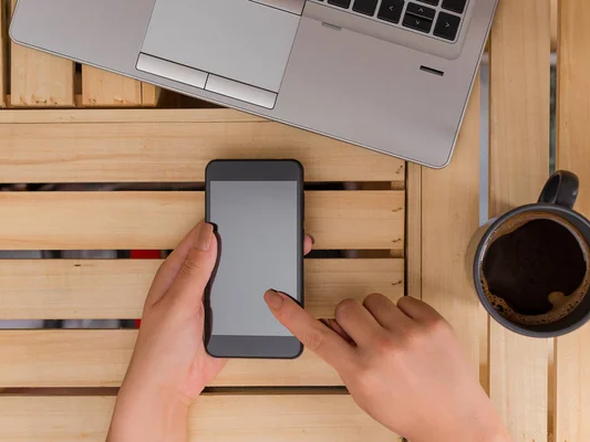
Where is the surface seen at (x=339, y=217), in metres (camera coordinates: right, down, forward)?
(0.05, 0.00, 0.56)

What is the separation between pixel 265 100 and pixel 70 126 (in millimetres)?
215

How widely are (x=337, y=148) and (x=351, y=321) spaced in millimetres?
180

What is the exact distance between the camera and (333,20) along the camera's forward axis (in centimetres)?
50

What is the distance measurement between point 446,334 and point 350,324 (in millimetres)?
87

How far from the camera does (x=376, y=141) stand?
51 centimetres

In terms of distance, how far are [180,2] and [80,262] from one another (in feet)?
0.94

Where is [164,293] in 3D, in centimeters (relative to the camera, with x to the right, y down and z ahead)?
(-13, 7, 55)

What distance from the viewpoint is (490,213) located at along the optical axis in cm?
54

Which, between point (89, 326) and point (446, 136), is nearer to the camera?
point (446, 136)

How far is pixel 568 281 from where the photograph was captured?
48 cm

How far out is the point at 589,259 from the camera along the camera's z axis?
0.46 m

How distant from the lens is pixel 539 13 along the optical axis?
0.53 metres

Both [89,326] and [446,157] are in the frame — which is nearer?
[446,157]

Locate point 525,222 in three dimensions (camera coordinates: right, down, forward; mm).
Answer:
(207, 1, 476)

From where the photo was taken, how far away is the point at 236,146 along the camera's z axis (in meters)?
0.56

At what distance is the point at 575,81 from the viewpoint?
0.53 meters

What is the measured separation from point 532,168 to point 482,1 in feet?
0.56

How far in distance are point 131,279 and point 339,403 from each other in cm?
26

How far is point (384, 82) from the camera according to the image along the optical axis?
51cm
